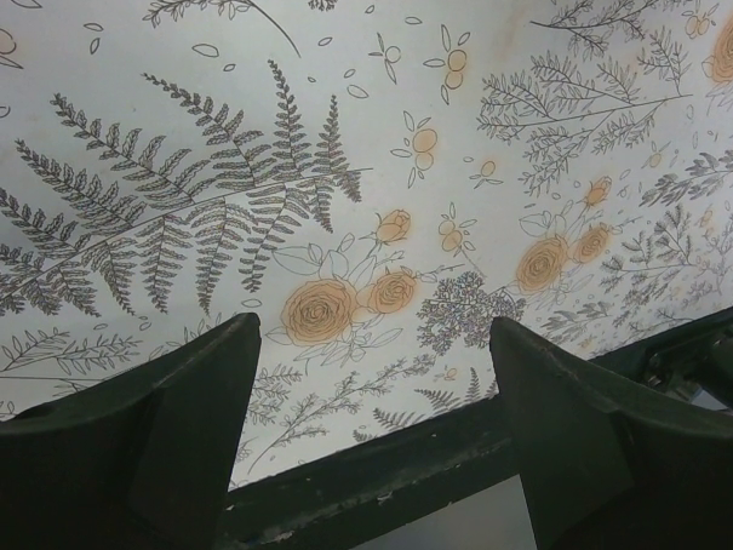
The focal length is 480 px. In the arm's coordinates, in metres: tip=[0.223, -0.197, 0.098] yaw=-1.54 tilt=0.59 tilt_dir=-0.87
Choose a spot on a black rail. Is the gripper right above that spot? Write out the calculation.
Black rail: pixel (401, 482)
Where the gripper would land: (292, 227)
Offset right in the picture ≈ 0.066 m
Offset up in the picture ≈ -0.226 m
Picture right, in the arm's axes = (cos(yaw), sin(yaw)) = (cos(-1.54), sin(-1.54)) = (0.031, -1.000)
Picture up, in the arm's axes = (-sin(yaw), cos(yaw)) = (1.000, 0.031)
Move = offset right × picture right + offset up × picture up = 0.066 × (0.031, -1.000) + (-0.226) × (1.000, 0.031) = (-0.224, -0.073) m
Target = tip + move = (0.223, -0.197) + (-0.224, -0.073) = (-0.001, -0.270) m
Distance to move = √((-0.224)² + (-0.073)²) = 0.236 m
Lined up (within 0.02 m)? 0.236 ≥ 0.02, so no
